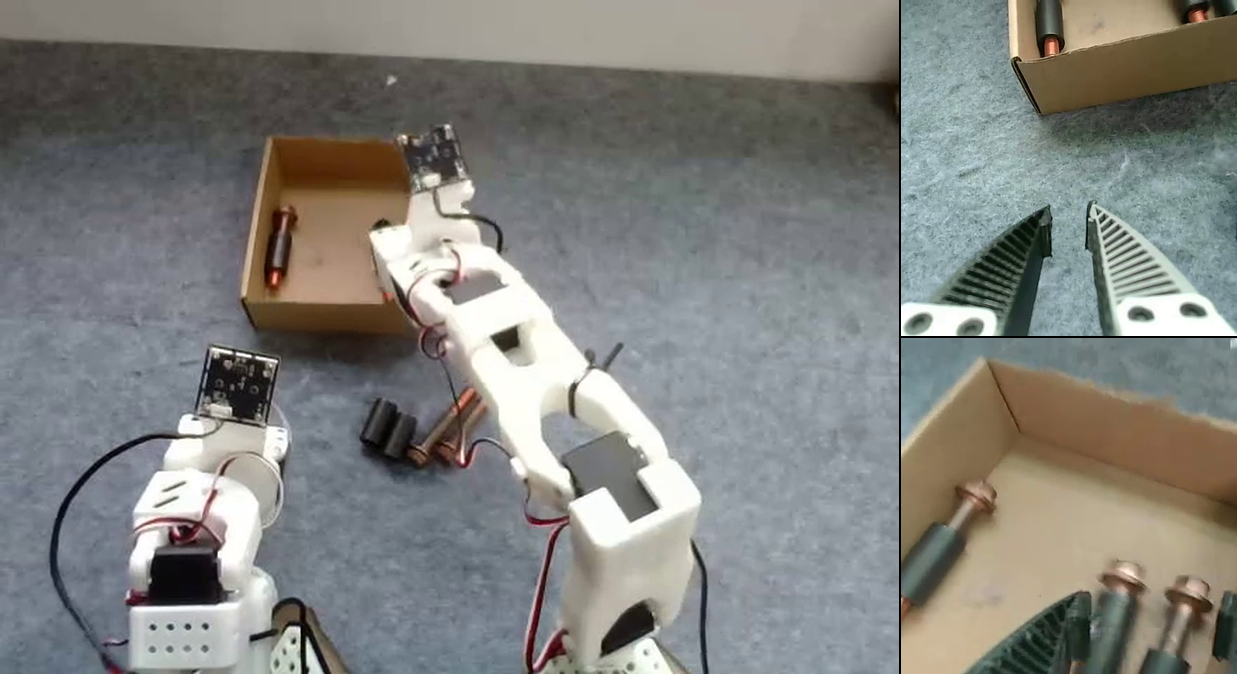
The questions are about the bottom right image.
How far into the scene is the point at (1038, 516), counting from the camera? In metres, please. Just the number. 0.212
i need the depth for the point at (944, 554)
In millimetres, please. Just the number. 196
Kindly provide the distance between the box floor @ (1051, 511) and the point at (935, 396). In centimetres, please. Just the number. 11.6
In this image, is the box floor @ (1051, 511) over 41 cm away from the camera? nope
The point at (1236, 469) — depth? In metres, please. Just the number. 0.173
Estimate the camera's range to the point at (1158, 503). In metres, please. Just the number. 0.204
